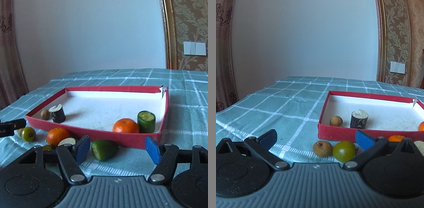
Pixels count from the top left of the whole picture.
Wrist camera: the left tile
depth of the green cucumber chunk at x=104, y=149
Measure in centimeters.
18.5 cm.

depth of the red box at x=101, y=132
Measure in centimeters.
20.9 cm.

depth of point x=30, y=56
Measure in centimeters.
102.7 cm.

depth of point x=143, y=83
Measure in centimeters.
47.0 cm.

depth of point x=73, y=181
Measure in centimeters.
5.4 cm.

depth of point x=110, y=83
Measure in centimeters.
51.8 cm.

